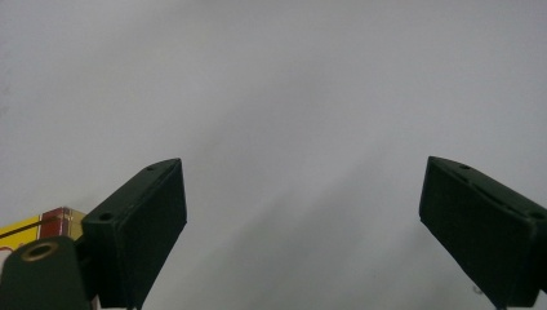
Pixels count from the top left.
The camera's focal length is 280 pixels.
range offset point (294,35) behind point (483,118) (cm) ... 5.0
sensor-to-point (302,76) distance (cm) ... 17.4
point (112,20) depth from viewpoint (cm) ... 23.7
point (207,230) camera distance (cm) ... 13.9
